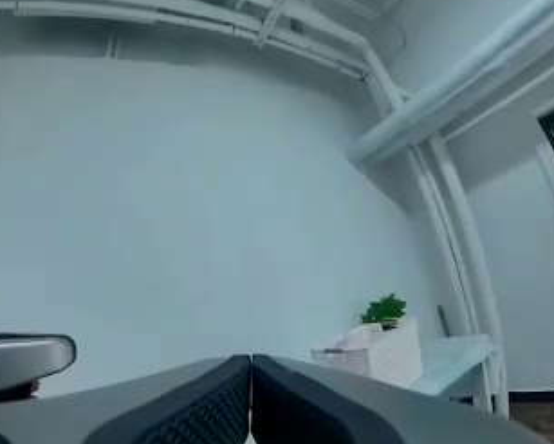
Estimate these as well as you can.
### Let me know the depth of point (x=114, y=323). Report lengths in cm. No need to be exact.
92 centimeters

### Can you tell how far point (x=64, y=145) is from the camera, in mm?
1022 millimeters

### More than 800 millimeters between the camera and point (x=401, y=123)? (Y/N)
Y

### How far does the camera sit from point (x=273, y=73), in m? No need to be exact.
1.91 meters

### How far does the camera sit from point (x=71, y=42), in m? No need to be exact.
1.18 meters

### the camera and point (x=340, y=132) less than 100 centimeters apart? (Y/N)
N

